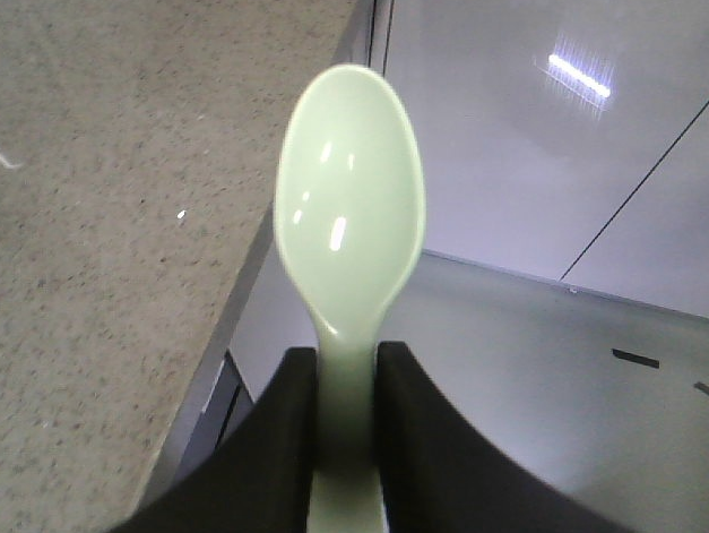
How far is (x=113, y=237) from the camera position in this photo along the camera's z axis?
0.361m

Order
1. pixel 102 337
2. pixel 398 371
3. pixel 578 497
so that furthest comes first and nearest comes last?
pixel 578 497 > pixel 102 337 > pixel 398 371

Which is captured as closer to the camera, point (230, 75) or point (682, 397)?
point (230, 75)

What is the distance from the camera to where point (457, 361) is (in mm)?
1148

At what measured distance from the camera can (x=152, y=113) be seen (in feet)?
1.365

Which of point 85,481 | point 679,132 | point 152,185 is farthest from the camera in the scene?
point 679,132

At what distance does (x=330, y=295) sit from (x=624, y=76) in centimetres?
66.0

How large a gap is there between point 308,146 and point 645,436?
1157 mm

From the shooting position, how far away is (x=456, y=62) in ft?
2.299

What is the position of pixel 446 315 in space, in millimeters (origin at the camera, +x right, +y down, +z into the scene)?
(194, 103, 1198)

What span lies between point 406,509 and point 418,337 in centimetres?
110.2

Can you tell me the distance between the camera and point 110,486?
0.287 m

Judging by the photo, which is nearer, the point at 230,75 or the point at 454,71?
the point at 230,75

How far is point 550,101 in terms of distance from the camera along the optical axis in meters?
0.719

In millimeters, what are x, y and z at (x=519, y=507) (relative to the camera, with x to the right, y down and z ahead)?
(19, 27, 66)

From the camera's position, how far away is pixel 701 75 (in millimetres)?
623

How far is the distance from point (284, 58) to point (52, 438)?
31.3cm

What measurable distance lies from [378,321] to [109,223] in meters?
0.301

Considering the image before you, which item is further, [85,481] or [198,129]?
[198,129]

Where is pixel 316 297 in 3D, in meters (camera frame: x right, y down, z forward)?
(-0.008, 0.007, 0.122)

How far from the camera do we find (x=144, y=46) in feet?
1.491

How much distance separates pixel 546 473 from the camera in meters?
1.052
